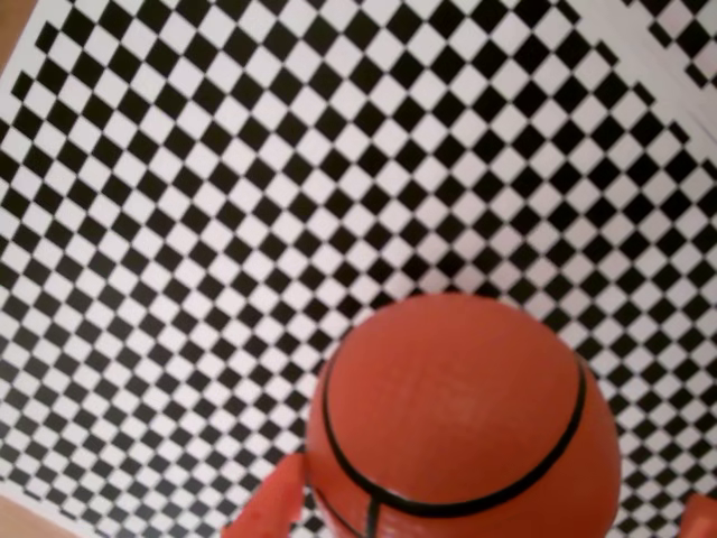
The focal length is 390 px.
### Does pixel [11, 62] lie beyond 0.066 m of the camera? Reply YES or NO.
YES.

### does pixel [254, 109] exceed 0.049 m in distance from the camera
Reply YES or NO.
YES.

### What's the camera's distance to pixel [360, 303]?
0.11 m.

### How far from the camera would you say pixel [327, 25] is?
0.09 m.

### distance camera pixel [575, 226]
0.10 m.

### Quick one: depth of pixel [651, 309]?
0.11 m.

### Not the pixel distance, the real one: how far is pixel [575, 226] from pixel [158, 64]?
0.11 m.

